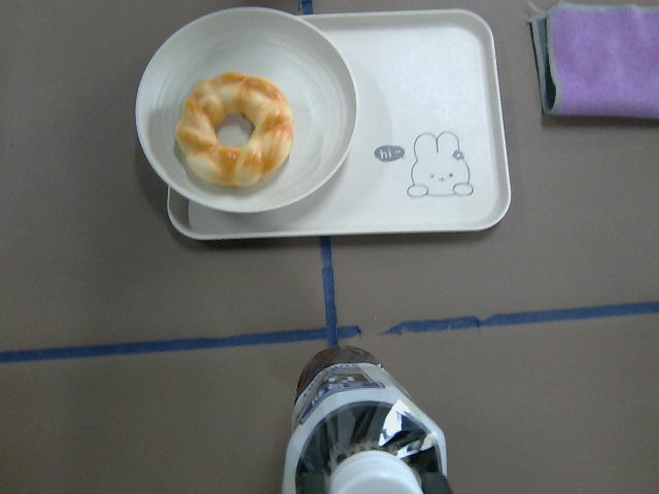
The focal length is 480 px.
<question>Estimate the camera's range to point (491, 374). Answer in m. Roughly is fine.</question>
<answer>0.40 meters.</answer>
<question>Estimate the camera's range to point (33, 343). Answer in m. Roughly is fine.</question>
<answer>0.42 meters.</answer>
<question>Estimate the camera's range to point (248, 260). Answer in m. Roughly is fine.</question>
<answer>0.43 meters.</answer>
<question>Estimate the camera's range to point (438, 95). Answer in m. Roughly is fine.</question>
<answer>0.46 meters.</answer>
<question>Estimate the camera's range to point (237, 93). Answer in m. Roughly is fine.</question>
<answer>0.43 meters.</answer>
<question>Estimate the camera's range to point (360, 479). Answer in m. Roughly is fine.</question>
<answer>0.16 meters.</answer>
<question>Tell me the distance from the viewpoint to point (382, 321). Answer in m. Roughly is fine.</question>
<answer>0.42 meters.</answer>
